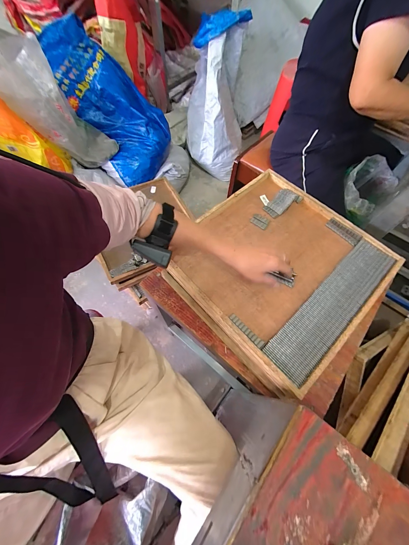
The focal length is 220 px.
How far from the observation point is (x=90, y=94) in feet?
3.84

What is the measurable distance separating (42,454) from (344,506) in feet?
1.35

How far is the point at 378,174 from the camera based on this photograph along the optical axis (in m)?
0.89

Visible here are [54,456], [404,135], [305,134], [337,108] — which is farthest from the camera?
[404,135]

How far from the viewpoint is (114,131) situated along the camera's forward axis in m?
1.25

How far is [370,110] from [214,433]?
0.83m

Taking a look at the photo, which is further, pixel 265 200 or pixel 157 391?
pixel 265 200

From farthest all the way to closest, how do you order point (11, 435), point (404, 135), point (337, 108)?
1. point (404, 135)
2. point (337, 108)
3. point (11, 435)

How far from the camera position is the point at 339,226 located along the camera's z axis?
55.9 cm

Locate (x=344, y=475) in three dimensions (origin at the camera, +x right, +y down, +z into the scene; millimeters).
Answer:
(148, 214, 235)

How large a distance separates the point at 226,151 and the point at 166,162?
0.40 metres

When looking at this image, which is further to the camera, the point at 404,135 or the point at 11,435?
the point at 404,135

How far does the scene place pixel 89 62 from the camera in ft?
3.79

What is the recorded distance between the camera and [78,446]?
375 millimetres

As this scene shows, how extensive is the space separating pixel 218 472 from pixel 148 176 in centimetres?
131.3

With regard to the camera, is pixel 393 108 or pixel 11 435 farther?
pixel 393 108

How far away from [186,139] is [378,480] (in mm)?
1685

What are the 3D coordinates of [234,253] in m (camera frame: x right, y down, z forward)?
(0.052, -0.034, 0.392)

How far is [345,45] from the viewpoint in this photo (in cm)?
56.1

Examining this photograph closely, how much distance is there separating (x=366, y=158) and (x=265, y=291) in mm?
746

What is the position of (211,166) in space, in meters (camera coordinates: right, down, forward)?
(0.045, -0.674, 1.417)

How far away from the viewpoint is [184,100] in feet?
6.13

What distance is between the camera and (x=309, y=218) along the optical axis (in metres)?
0.59
